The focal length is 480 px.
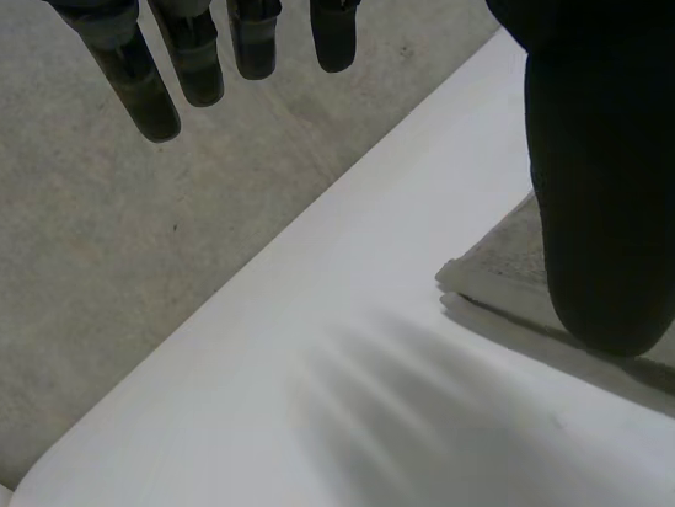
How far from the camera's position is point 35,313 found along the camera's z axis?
57.7 centimetres

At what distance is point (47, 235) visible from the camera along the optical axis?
1.869 feet

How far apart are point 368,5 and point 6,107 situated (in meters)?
0.470

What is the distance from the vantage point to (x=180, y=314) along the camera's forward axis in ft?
2.100

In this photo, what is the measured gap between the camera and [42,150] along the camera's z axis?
1.818 feet

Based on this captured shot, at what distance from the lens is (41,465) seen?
1.893 feet

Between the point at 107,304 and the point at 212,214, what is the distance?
170 mm

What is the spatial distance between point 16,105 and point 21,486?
435 millimetres

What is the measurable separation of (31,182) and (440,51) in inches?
23.02

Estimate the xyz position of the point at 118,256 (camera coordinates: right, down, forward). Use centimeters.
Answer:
(-27.0, 0.4, 60.2)

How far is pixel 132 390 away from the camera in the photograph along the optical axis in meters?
0.575

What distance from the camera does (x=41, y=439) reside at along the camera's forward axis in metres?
0.599

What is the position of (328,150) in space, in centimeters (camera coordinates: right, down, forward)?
(-1.2, -14.6, 68.8)

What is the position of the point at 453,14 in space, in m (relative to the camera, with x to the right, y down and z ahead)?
(0.178, -0.368, 0.733)

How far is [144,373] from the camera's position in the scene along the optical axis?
592 millimetres

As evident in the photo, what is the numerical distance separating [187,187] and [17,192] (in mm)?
184

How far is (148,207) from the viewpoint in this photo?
23.89 inches

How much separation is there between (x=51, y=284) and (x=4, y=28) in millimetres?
283
